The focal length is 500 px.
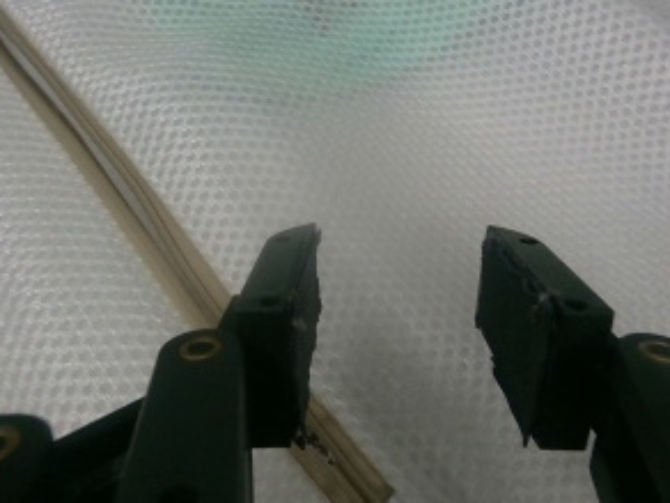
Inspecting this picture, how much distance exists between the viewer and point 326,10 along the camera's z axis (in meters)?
0.185

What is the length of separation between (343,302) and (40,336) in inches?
3.45

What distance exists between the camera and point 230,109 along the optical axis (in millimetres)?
169

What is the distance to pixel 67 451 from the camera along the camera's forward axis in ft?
0.205

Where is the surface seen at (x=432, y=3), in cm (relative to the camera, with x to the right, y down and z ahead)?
(3.7, -9.3, 18.4)

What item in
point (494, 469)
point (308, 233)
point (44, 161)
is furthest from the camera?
point (44, 161)

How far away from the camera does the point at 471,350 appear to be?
0.139 m

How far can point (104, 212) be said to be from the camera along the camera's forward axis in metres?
0.163

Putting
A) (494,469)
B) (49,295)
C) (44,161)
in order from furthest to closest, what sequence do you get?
(44,161) > (49,295) > (494,469)

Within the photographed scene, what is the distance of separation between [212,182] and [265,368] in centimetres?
9.6

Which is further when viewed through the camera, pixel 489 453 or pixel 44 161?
pixel 44 161

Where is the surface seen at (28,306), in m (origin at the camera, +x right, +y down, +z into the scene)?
(-0.090, 0.016, 0.149)

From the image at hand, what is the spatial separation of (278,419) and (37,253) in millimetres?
116

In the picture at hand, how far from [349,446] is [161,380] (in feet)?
0.253

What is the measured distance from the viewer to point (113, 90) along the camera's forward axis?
6.81 inches

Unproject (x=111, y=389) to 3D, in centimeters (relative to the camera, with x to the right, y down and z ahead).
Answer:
(-6.1, 3.8, 13.9)

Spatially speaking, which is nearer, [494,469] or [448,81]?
[494,469]

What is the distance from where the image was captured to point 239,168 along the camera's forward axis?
0.162 metres

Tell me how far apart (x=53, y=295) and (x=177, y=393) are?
0.108 meters

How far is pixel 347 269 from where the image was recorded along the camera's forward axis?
14.9 centimetres

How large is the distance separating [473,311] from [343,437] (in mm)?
51

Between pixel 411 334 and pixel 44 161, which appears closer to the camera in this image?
pixel 411 334

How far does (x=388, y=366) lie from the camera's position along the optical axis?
138 millimetres
